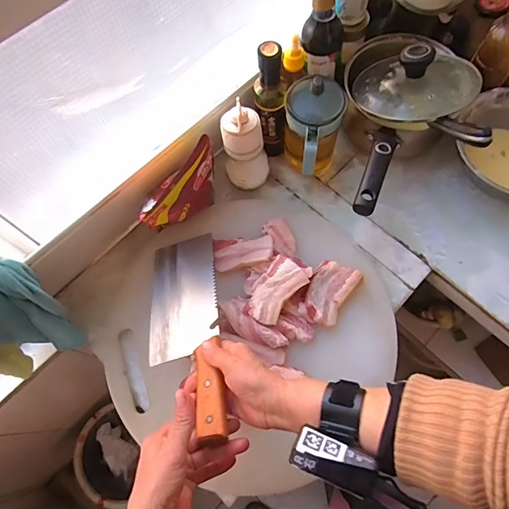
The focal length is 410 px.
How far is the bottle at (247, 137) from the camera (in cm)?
63.0
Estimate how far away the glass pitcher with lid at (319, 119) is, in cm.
64.9
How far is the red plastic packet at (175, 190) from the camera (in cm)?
58.7
